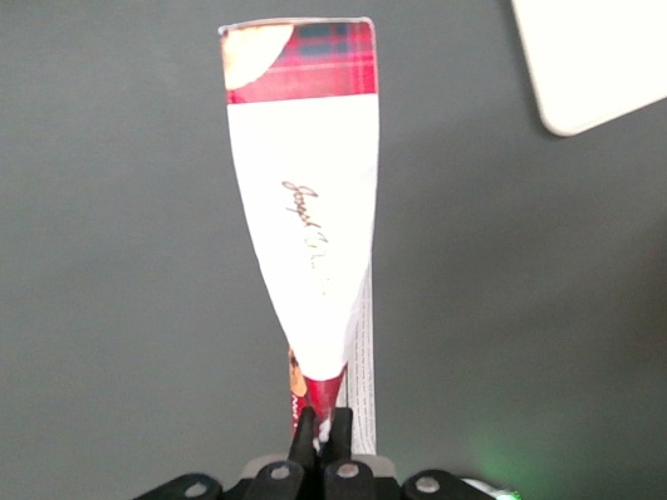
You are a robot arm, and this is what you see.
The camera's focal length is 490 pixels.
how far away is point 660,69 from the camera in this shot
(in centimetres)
Around 52.5 cm.
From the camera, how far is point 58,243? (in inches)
Close to 21.9 in.
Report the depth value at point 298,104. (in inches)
The depth is 5.2 in.
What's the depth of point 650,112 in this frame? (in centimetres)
About 53.9 cm from the camera.
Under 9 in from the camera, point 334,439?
yes
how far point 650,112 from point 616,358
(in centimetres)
Approximately 32.2 cm.
